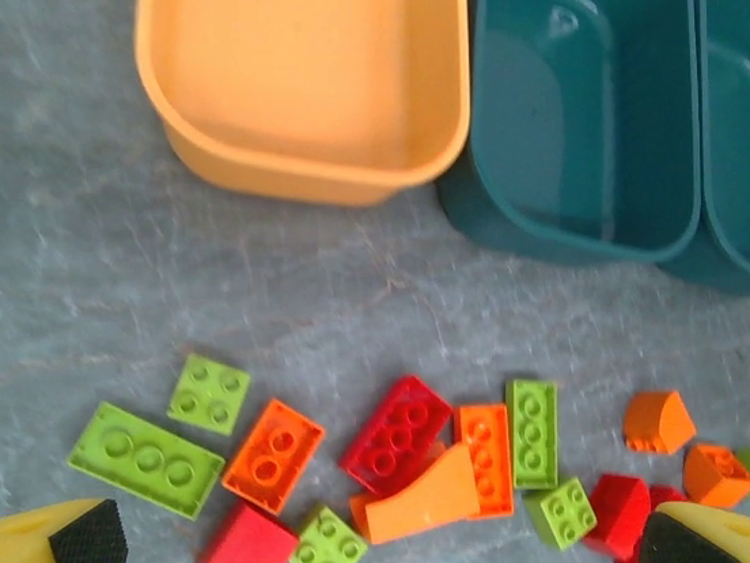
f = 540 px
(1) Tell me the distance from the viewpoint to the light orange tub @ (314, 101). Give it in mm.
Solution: Approximately 322 mm.
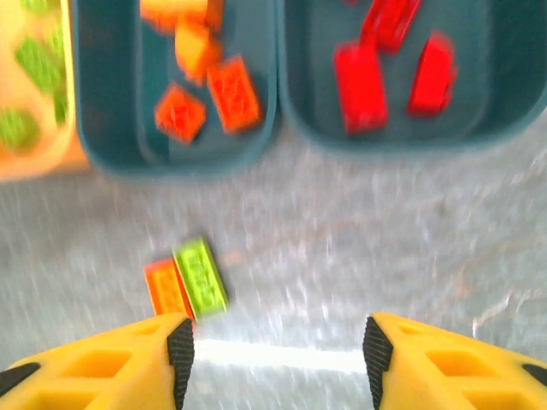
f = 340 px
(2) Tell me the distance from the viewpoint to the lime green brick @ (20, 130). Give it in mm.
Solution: Approximately 331 mm.
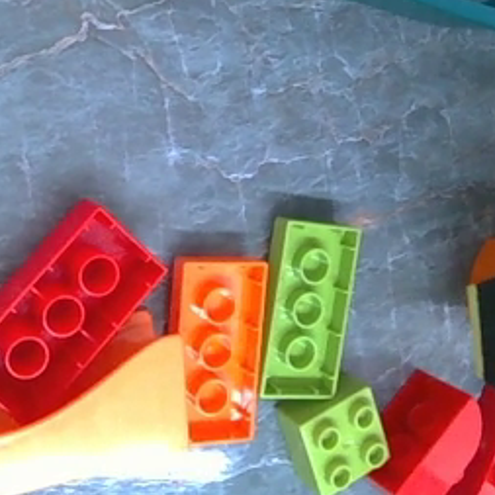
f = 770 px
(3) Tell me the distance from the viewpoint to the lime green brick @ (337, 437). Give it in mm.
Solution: Approximately 274 mm.
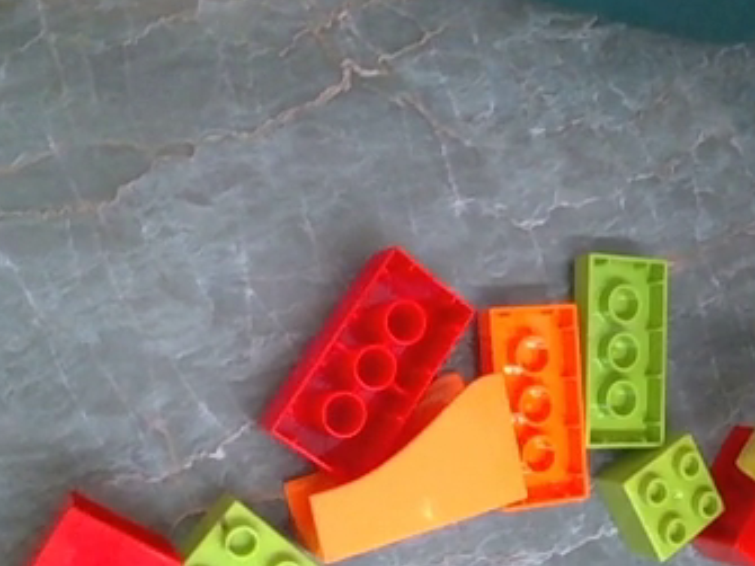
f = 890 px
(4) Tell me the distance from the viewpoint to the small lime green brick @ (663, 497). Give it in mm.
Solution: Approximately 294 mm.
